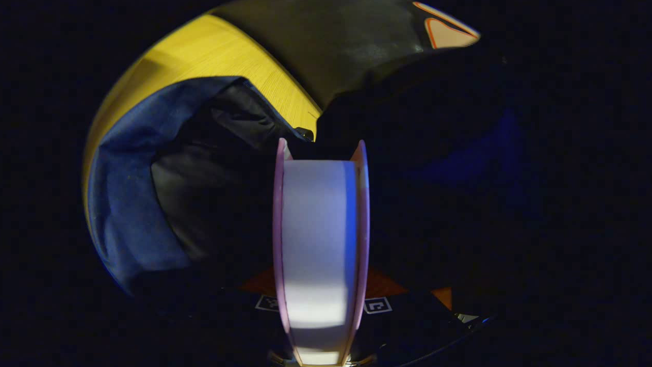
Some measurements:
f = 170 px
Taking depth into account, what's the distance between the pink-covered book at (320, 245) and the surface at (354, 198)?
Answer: 2.6 cm.
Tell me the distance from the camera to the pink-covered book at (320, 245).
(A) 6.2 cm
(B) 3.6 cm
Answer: (A) 6.2 cm
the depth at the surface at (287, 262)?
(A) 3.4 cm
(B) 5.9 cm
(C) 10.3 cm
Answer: (B) 5.9 cm
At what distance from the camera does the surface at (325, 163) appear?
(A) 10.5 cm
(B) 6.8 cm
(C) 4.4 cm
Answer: (B) 6.8 cm
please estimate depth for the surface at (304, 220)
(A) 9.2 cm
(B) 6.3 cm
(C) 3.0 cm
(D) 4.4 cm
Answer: (B) 6.3 cm
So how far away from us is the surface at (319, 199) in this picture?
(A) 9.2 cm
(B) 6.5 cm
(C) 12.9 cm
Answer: (B) 6.5 cm
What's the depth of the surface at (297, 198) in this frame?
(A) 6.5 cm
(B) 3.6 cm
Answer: (A) 6.5 cm
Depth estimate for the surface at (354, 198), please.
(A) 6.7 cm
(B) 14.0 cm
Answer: (A) 6.7 cm
